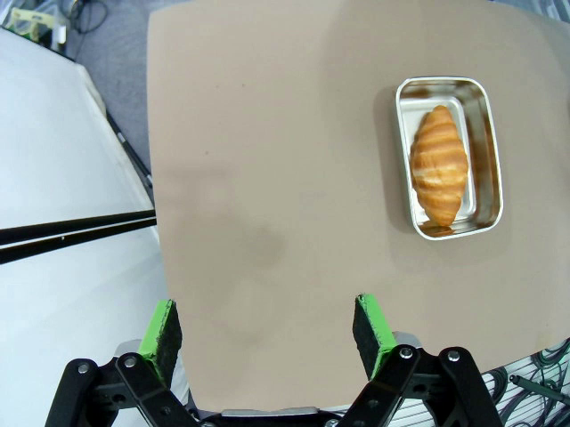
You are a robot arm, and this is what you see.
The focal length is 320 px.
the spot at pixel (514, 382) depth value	53.1 cm
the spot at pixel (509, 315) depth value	40.4 cm
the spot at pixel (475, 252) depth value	39.6 cm
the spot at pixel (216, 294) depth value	41.3 cm
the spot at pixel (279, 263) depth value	40.7 cm
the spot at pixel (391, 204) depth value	39.4 cm
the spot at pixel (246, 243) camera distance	40.5 cm
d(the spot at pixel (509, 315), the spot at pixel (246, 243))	42.0 cm
